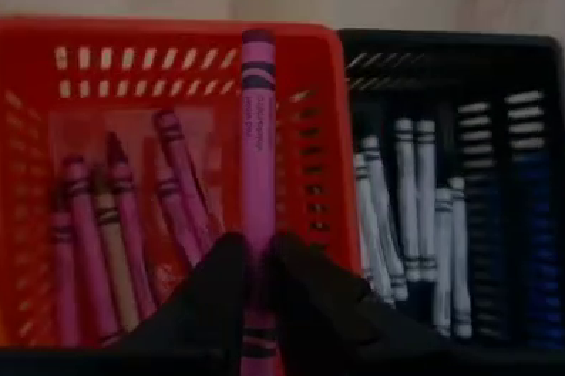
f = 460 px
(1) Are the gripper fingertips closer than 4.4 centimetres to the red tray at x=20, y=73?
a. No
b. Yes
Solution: a
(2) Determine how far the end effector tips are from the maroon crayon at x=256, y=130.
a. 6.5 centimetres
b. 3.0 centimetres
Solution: b
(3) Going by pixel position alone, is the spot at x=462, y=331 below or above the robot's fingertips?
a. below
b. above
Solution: a
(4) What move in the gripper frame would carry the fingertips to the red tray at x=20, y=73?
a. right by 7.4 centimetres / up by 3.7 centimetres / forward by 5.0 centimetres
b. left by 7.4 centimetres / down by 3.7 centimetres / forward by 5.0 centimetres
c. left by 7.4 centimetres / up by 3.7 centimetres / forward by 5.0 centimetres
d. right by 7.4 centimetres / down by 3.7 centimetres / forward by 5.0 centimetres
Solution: c
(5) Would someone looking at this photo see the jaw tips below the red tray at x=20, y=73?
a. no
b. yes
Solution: b
